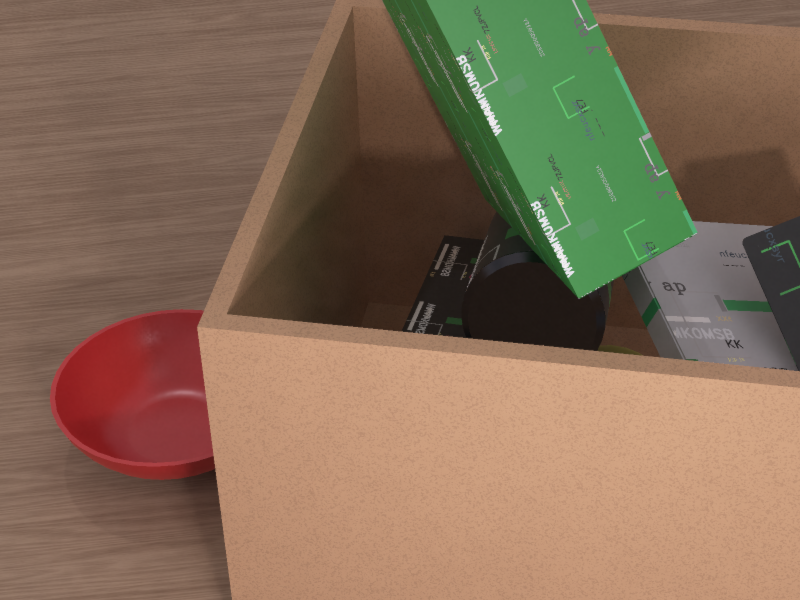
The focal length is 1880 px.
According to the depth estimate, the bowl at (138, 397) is 1.14 m from the camera.
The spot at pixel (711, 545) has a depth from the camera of 0.88 m.
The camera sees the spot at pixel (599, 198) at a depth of 0.85 m.
